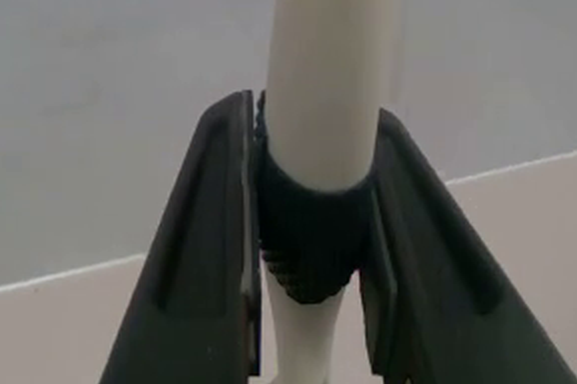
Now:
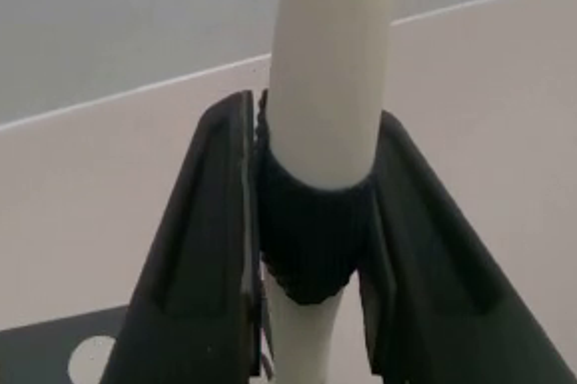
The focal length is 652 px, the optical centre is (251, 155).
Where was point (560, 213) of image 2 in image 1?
out of view
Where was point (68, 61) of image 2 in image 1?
[166, 208]
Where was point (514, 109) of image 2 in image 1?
[556, 267]
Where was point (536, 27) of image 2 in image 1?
out of view
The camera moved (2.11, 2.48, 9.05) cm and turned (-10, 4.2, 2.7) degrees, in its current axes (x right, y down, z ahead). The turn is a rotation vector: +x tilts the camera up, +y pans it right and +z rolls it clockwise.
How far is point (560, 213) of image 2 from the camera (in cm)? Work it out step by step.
Match in image 1: out of view, so can't triangulate
Depth by eye ≈ 48.2 cm
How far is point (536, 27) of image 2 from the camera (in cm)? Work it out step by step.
Match in image 1: out of view, so can't triangulate
Depth by eye ≈ 69.7 cm
